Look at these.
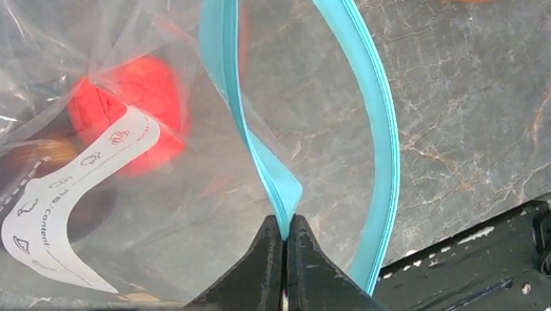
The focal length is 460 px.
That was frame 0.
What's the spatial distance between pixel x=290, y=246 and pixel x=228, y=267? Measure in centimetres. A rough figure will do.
25
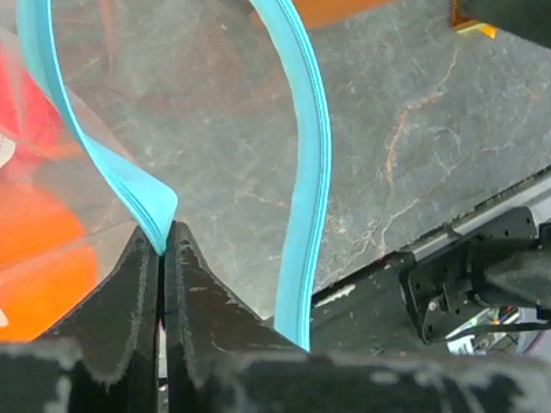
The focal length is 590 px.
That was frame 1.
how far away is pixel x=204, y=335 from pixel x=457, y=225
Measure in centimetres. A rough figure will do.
56
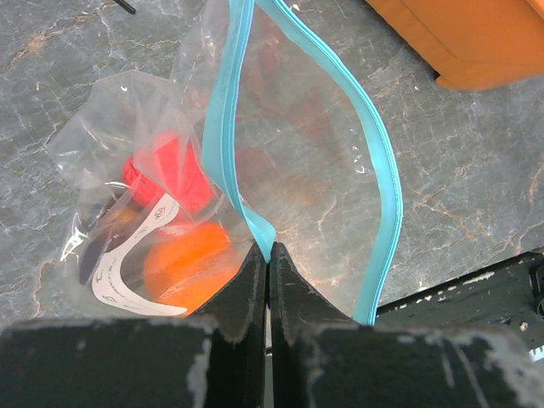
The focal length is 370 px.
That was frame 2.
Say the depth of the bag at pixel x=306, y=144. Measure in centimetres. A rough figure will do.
38
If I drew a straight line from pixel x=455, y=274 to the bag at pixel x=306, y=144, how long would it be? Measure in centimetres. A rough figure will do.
23
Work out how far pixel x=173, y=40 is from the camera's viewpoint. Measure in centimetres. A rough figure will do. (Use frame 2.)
35
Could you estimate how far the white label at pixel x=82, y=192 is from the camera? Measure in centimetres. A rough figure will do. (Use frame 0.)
31
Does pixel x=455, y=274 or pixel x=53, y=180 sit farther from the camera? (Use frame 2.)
pixel x=455, y=274
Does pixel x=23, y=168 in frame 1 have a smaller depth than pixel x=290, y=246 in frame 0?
Nope.
